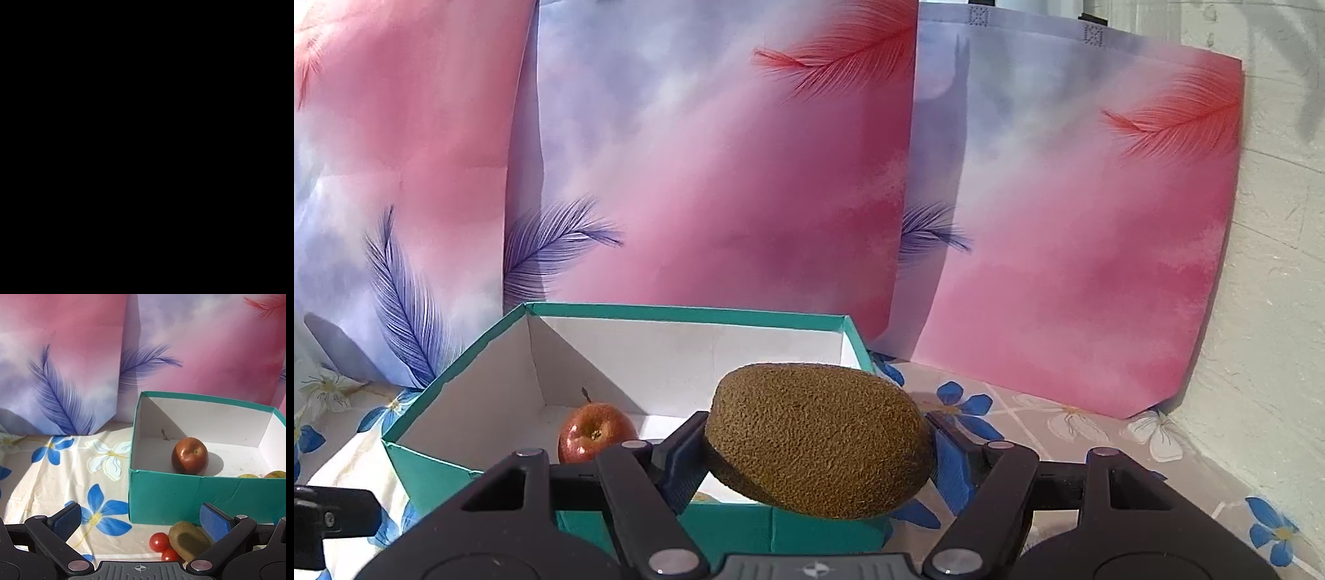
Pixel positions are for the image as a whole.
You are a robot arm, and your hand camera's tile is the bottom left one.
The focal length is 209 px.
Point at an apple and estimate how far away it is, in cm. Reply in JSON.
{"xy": [189, 456], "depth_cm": 32.8}
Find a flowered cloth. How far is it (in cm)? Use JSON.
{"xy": [41, 471], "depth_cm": 35.3}
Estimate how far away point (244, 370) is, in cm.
38.6
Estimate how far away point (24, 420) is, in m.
0.40
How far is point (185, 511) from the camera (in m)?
0.26
